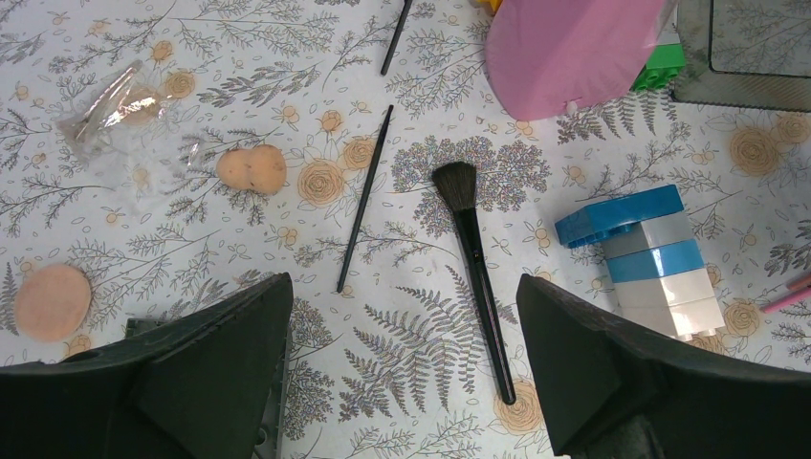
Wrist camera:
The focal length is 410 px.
**Question:** From the camera's view, does putting your hand on the right side of the green block at (666, 64) and pushing move the green block at (666, 64) toward the thin black pencil at (383, 128)?
**Answer:** yes

**Question:** Is the green block at (666, 64)'s pixel column index in the image lower than the thin black pencil at (383, 128)'s?
**Answer:** no

